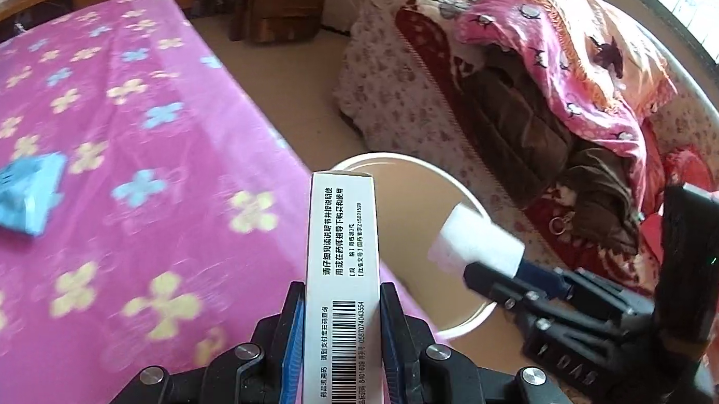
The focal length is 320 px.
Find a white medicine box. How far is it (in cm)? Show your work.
Pixel: (343, 293)
Endpoints: (305, 302), (379, 302)
Size in the image = 379 - 305 = 74 px
True size: about 2.6 cm
Depth = focal length * true size / size in the image = 320 * 2.6 / 74 = 11.2 cm
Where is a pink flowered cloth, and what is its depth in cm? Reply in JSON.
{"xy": [87, 169], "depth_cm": 20.7}
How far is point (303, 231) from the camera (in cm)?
23.7
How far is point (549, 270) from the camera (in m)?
0.18
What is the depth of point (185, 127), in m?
0.26
